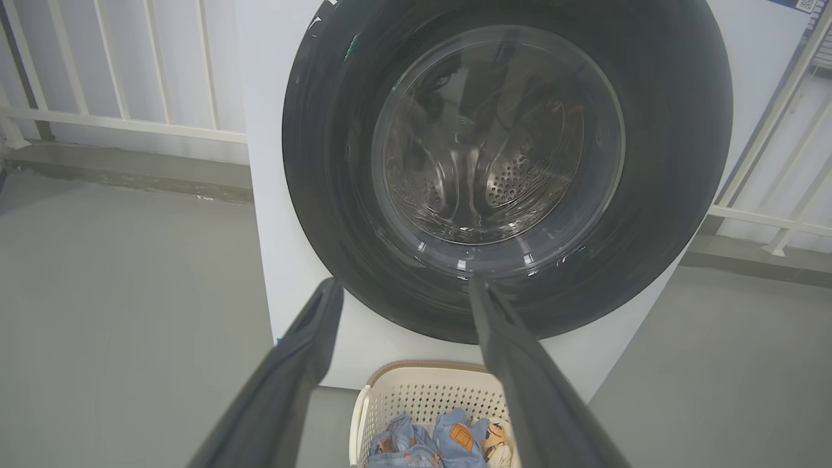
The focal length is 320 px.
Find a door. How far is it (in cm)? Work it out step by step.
Position in the image: (663, 195)
Edge pixels: (285, 171), (721, 171)
Span in pixels = 721 - 285 = 436 px
Actual span ≈ 46.8 cm
Distance from the camera = focal length × actual span / span in pixels = 320 × 46.8 / 436 = 34.3 cm
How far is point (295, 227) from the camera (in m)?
0.43
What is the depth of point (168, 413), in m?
0.52
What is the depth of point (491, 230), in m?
0.47
